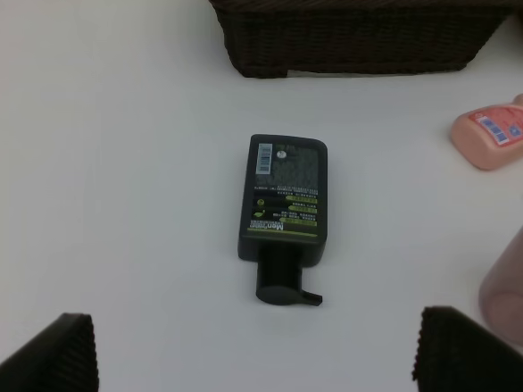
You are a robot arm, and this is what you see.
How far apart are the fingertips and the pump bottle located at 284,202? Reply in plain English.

Distance is 0.282 m.

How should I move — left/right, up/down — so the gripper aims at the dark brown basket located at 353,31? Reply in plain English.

The move is 0.096 m to the right and 0.021 m up.

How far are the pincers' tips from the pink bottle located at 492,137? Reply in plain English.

The fingertips are 0.387 m from the pink bottle located at 492,137.

